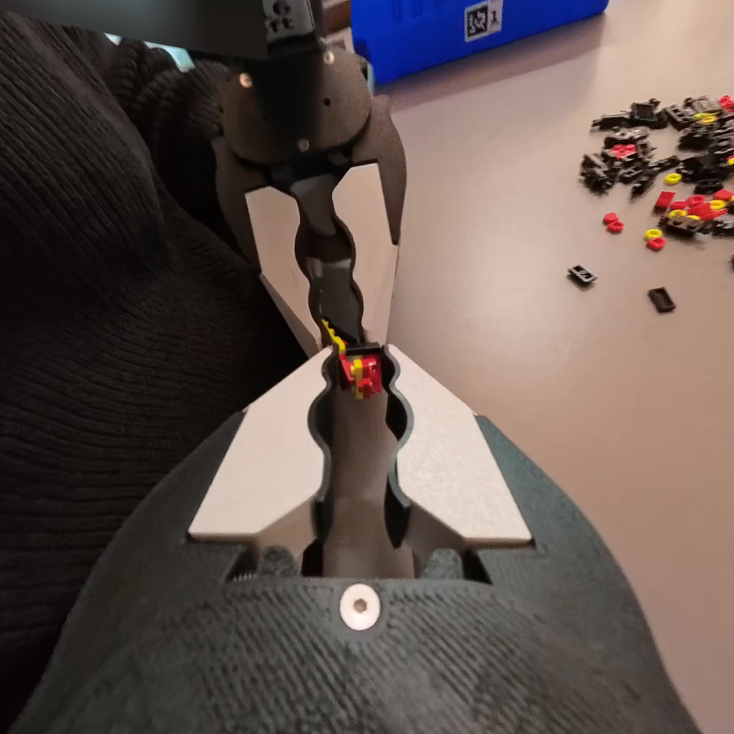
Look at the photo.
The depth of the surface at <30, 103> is 13.4 centimeters.
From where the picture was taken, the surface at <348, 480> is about 19.5 centimeters away.
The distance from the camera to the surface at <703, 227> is 20.8 centimeters.
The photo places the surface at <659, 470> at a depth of 15.8 centimeters.
